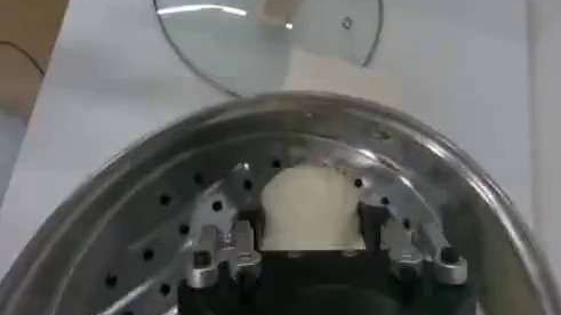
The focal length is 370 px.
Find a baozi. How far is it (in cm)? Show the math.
Position in the image: (304, 208)
Edge pixels: (263, 209), (358, 207)
Apparent span = √((358 - 263)² + (209 - 207)²) = 95 px
True span ≈ 4.8 cm
Distance = focal length × true span / apparent span = 370 × 4.8 / 95 = 18.7 cm
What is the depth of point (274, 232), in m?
0.182
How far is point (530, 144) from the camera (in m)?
0.503
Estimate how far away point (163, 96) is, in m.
0.408
